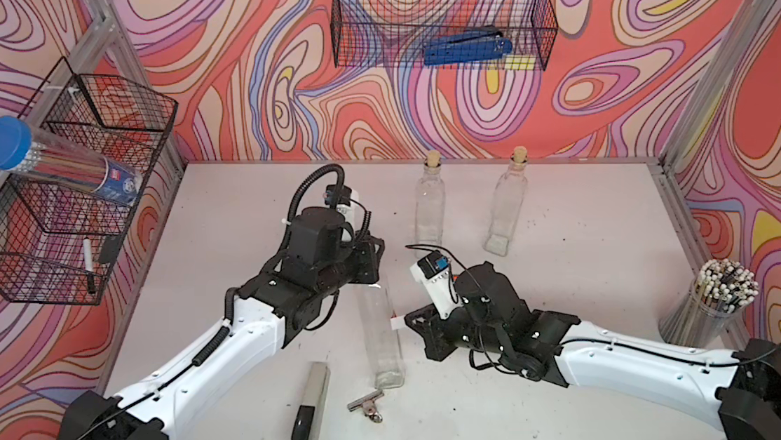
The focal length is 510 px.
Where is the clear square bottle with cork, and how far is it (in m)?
(510, 201), 0.939 m
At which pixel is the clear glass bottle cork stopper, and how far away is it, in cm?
(430, 181), 90.2 cm
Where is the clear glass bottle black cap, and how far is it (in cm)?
(372, 309), 83.0 cm
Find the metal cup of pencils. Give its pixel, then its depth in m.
(706, 312), 0.836 m
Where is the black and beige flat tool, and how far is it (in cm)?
(308, 418), 81.1 cm
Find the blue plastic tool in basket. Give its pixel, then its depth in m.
(484, 46), 0.916 m
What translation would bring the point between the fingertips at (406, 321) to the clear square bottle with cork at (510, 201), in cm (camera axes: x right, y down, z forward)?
18.9, -19.5, 11.3
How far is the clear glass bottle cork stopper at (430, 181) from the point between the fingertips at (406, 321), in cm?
24.6
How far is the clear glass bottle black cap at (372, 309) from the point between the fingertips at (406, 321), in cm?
5.9
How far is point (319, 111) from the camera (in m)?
1.164
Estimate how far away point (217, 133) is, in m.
1.197
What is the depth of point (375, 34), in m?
1.030
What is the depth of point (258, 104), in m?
1.142
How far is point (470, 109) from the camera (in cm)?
116.6
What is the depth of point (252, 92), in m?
1.117
